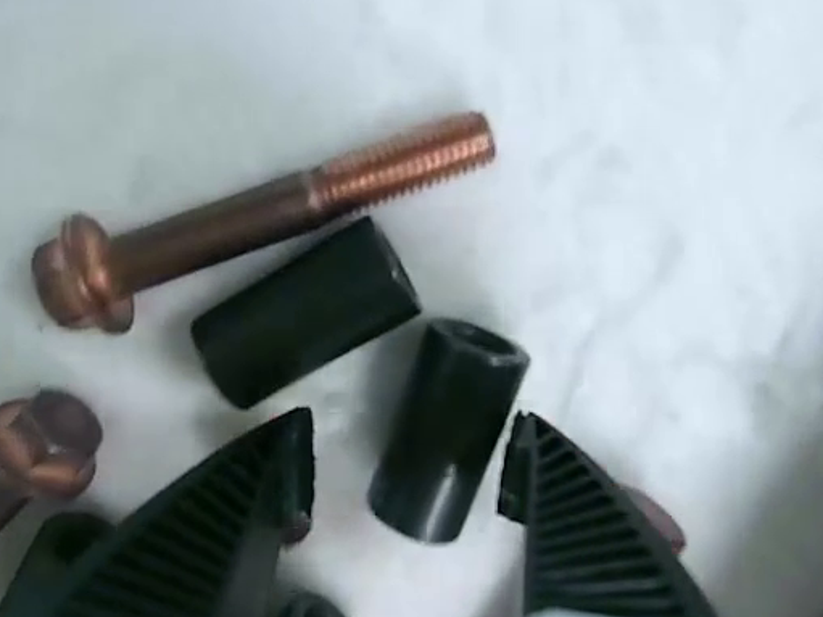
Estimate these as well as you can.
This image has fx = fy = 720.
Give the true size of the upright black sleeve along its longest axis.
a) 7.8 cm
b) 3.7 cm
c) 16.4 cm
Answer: b
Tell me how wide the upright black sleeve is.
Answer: 1.7 cm.
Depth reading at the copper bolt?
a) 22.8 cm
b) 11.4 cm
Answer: b
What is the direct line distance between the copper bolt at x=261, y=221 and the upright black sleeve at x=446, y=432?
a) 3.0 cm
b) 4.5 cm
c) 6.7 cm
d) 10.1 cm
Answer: b
